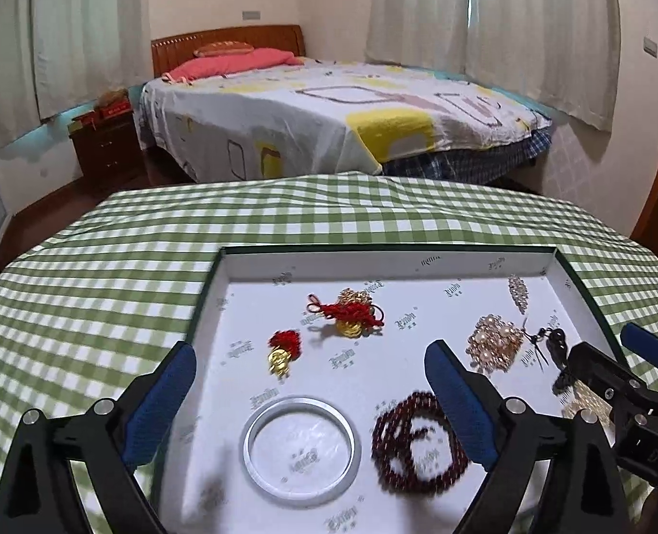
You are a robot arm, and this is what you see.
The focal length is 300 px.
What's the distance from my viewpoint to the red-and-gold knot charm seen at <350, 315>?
Around 8.2 in
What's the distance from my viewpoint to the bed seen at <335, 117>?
Around 17.4 in
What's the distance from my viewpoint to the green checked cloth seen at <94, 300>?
Around 8.9 in
